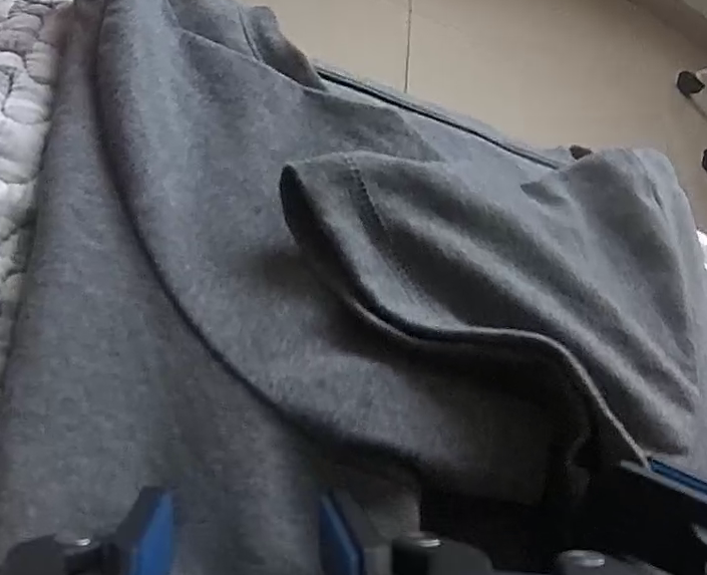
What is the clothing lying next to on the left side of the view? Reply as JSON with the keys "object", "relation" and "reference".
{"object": "grey garment", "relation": "next to", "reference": "quilted whitish fabric"}

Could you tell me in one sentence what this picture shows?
A rumpled grey garment lies partly folded over itself beside a quilted whitish fabric, with black and blue gripper parts at the bottom edge and a beige surface behind.

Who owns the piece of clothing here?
Can't tell from the photo.

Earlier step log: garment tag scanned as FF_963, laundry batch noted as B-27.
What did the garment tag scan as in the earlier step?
The garment tag scanned as FF_963.

Which is closer: the grey T-shirt at [211, 266], the surface at [435, 77]? Tell me briefly.
Should be the grey T-shirt at [211, 266].

